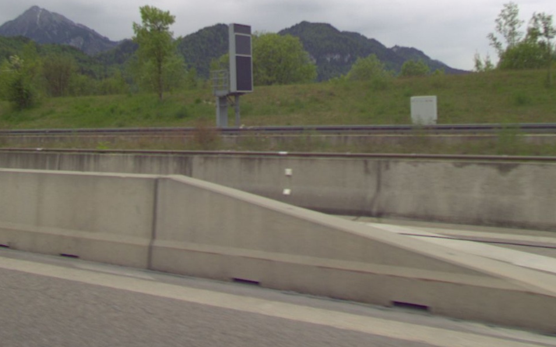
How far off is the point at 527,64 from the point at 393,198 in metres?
37.6

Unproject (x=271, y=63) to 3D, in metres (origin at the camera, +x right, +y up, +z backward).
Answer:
(-0.49, 8.79, -46.96)

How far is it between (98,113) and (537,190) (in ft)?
126

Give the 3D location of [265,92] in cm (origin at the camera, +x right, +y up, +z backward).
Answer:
(-85, 535, -3932)

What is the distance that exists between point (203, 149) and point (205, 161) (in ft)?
3.63

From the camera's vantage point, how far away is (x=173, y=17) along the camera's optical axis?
3992cm

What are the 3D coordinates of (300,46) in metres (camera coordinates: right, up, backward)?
(1.92, 10.52, -48.87)

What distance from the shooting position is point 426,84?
35.6 m

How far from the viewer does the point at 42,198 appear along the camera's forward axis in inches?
258

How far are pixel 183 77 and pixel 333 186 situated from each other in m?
40.0

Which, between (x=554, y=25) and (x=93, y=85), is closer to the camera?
(x=554, y=25)

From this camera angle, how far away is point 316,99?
3520 cm

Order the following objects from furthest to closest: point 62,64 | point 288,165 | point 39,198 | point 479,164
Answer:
point 62,64
point 288,165
point 479,164
point 39,198

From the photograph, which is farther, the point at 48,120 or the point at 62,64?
the point at 62,64

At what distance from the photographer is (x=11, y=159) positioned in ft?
42.0

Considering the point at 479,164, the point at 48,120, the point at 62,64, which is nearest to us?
the point at 479,164

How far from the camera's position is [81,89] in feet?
169

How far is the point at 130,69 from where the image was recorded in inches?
2030

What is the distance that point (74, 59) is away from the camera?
171 ft

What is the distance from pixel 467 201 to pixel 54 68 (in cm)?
4962

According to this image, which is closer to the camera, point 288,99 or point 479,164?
point 479,164

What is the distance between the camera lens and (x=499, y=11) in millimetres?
44657

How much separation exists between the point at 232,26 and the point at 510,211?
70.3 ft
